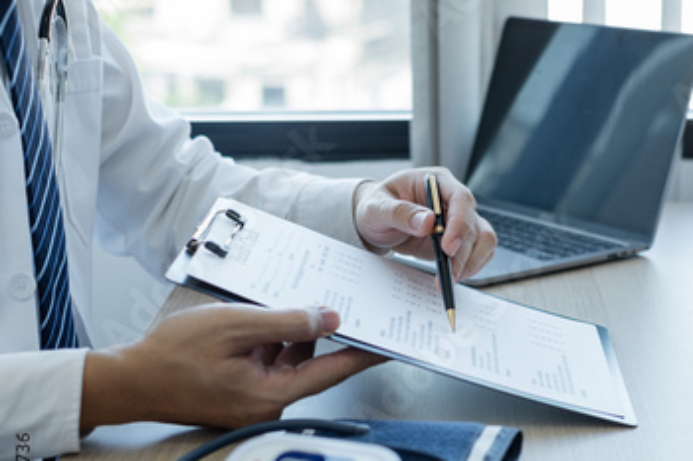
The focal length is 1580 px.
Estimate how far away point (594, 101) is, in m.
1.347
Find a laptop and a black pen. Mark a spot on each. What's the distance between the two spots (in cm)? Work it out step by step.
Laptop: at (577, 143), depth ≈ 135.1 cm
Black pen: at (440, 250), depth ≈ 103.9 cm
Difference across the image ≈ 15.1 cm
Depth difference = 135.1 - 103.9 = 31.2 cm
Straight-line distance = √(difference across the image² + depth difference²) = √(15.1² + 31.2²) = 34.7 cm
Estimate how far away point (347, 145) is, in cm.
157.2
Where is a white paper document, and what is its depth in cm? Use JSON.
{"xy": [406, 311], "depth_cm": 99.2}
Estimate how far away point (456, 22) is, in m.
1.482
